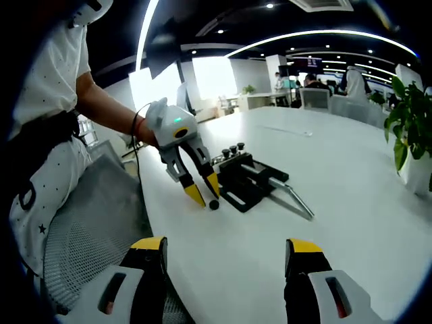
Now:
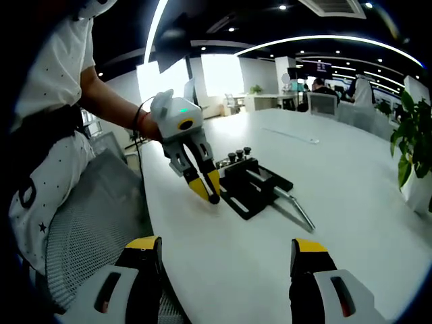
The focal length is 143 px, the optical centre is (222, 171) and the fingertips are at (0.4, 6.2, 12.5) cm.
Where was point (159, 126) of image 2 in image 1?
[155, 134]
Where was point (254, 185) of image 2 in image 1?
[249, 179]
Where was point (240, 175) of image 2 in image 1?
[235, 169]
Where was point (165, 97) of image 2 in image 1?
[160, 106]
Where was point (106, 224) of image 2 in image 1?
[106, 228]
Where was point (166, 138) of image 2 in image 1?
[162, 146]
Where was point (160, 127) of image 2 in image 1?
[157, 136]
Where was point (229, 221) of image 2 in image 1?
[226, 215]
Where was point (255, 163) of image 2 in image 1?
[249, 158]
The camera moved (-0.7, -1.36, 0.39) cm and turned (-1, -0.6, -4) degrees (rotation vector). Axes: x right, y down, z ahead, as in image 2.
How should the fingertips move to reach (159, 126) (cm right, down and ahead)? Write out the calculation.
In image 1: (155, 134)
Lens distortion: small
Corrected for the turn = (155, 134) rotated by (1, 0.6, 4) degrees = (159, 127)
Shift in y = 127 − 126 = 1 px, too small to triangulate
Depth by eye ≈ 21.1 cm
Right of the camera ≈ -10.4 cm
Down from the camera ≈ -7.3 cm
From the fingertips = (right, down, depth) − fingertips = (-10.4, -7.3, 21.1) − (0.4, 6.2, 12.5) = (-10.8, -13.5, 8.6) cm
If I closed now, would that point be between the fingertips? no
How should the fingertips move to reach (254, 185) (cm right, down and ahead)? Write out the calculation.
In image 1: (249, 179)
Lens distortion: small
Corrected for the turn = (249, 179) rotated by (1, 0.6, 4) degrees = (250, 178)
Shift in y = 178 − 185 = -7 px, too small to triangulate
Depth by eye ≈ 29.8 cm
Right of the camera ≈ 6.7 cm
Down from the camera ≈ 3.1 cm
From the fingertips = (right, down, depth) − fingertips = (6.7, 3.1, 29.8) − (0.4, 6.2, 12.5) = (6.3, -3.1, 17.3) cm
If I closed now, would that point be between the fingertips? no
